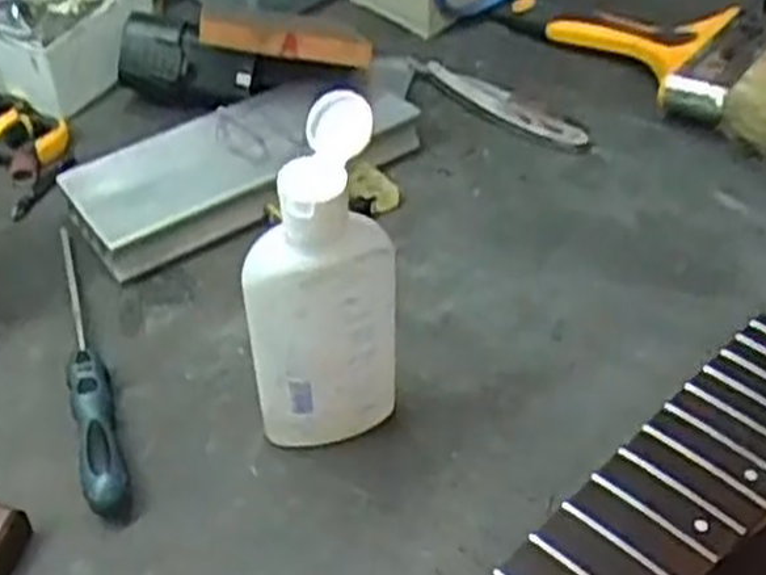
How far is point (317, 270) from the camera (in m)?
0.407
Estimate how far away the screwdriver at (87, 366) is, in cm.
50.4
